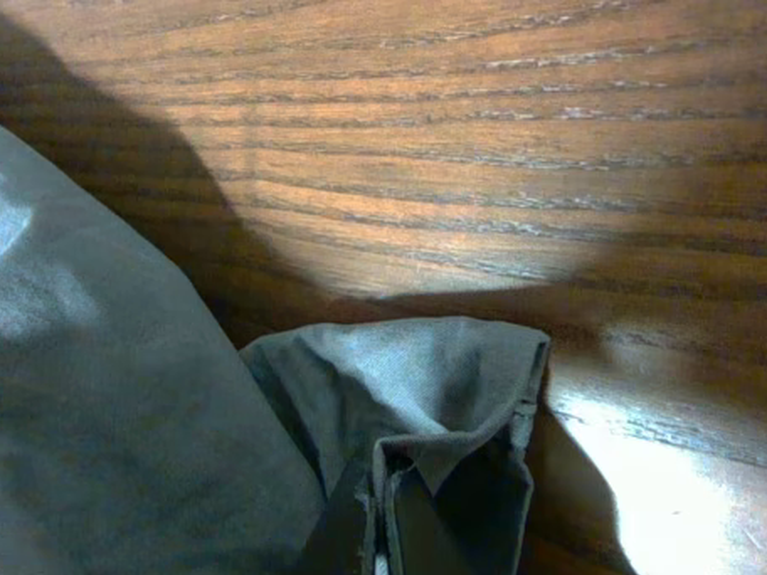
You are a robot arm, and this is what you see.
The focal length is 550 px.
With the gripper as reference, the grey cloth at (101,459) sits to the left.
